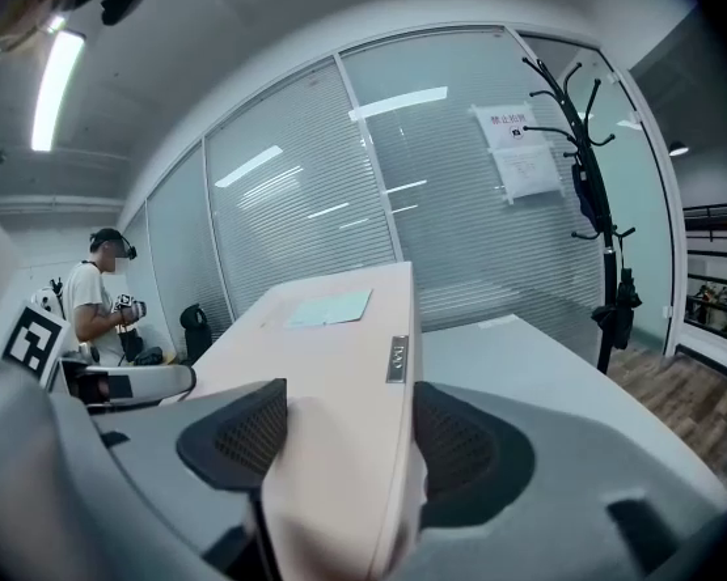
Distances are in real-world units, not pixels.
what is distance between point (372, 251) and point (263, 134)
94.8 cm

I'd like the distance from the camera to point (372, 251).
86.5 cm

camera to the box at (334, 348) longer than camera to point (332, 105)?
nope

Measure the straight-line distance from the box at (334, 348) to point (303, 178).
99.2 cm

